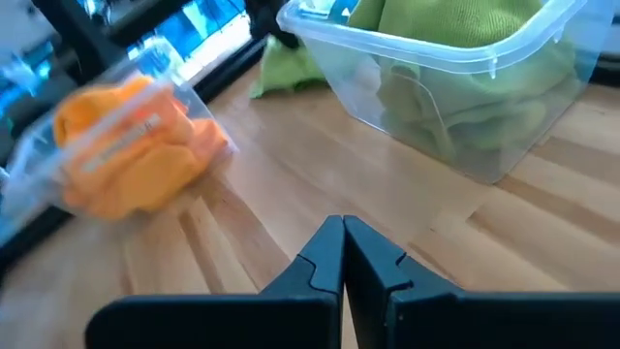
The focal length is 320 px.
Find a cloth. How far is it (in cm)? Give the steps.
Position in the image: (128, 168)
Edges: (126, 82), (154, 210)
Span in the image = √((154 − 126)² + (210 − 82)²) = 131 px
Physical span ≈ 17.9 cm
Depth = focal length × physical span ÷ span in the image = 320 × 17.9 ÷ 131 = 43.7 cm
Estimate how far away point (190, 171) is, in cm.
45.1
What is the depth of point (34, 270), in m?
0.518
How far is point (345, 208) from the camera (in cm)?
32.9
